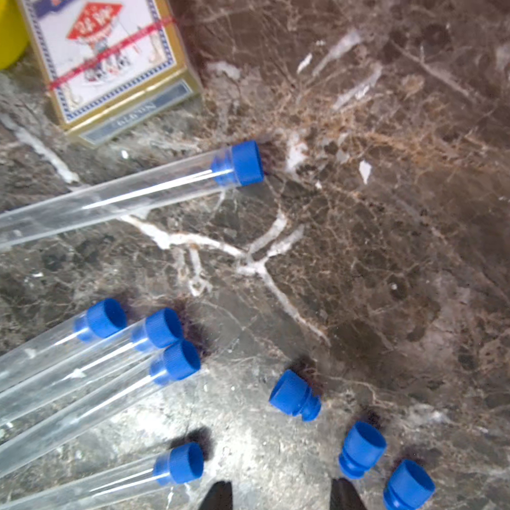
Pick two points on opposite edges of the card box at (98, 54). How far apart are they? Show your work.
Physical size ~ 5.9 cm
Endpoints: (44, 76), (175, 25)
Apparent size = sqrt((175 - 44)**2 + (76 - 25)**2) = 141 px
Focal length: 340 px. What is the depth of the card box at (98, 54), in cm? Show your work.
Distance = focal length * physical size / apparent size = 340 * 5.9 / 141 = 14.2 cm
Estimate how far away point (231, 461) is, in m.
0.162
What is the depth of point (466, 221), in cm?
13.9
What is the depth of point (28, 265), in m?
0.169
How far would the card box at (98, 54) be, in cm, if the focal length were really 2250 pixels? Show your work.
Distance = focal length * physical size / apparent size = 2250 * 5.9 / 141 = 94.1 cm
